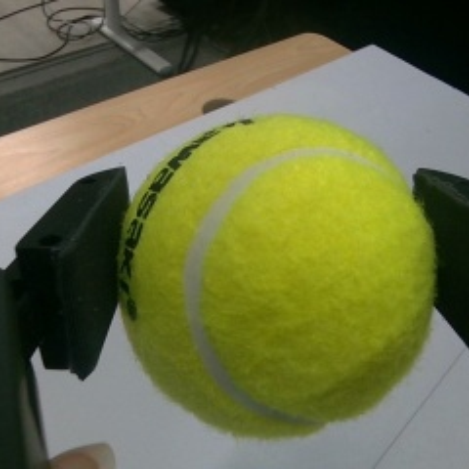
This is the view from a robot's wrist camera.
Query: Teleop here, how wide is the yellow-green tennis ball so I can set the jaws in centimetres? Answer in JSON.
Result: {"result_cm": 5.3}
